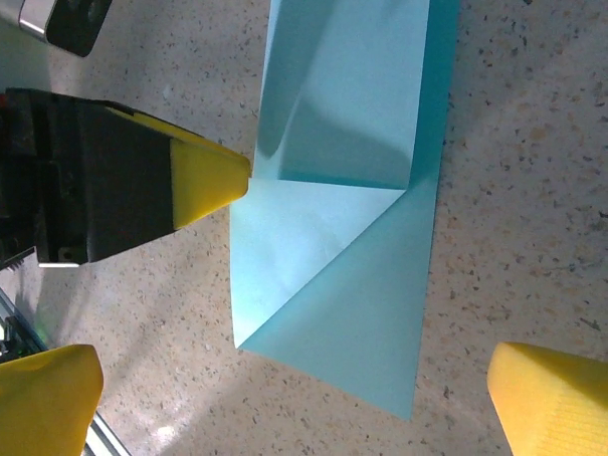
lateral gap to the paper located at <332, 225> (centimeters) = right by 1.9
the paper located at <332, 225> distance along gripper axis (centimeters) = 9.4
